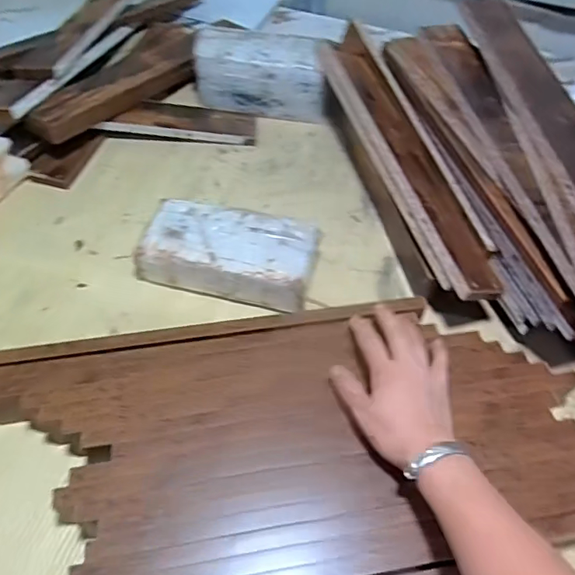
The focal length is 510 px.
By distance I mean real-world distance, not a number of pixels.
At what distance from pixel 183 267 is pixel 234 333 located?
0.370 feet

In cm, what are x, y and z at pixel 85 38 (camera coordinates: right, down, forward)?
(-32.1, -39.5, 80.5)

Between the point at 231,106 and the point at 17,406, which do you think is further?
the point at 231,106

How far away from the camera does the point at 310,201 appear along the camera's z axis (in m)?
0.744

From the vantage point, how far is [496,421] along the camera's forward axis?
1.593 ft

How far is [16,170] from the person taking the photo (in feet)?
2.317

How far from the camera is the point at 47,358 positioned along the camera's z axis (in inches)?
19.71

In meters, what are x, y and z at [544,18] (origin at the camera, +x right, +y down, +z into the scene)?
(0.545, -0.572, 1.078)

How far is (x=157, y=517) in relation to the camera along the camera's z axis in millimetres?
418

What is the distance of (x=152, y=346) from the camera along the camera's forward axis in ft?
1.695

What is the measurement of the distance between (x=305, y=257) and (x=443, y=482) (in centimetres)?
30.3

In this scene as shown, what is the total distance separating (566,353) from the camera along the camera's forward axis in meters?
0.613

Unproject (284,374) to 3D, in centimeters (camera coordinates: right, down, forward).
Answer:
(-0.3, 8.5, 50.1)

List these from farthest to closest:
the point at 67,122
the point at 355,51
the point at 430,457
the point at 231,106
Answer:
the point at 231,106 > the point at 355,51 > the point at 67,122 > the point at 430,457

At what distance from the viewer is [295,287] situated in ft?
1.887

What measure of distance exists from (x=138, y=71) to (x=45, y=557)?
667 millimetres

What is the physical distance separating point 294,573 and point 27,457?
0.924ft

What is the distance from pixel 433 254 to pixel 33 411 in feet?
1.451

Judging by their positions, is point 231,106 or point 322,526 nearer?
point 322,526

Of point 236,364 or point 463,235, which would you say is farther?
point 463,235

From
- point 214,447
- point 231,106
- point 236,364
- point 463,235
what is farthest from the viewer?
point 231,106

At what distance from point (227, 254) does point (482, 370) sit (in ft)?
1.002

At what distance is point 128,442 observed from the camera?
0.453 metres
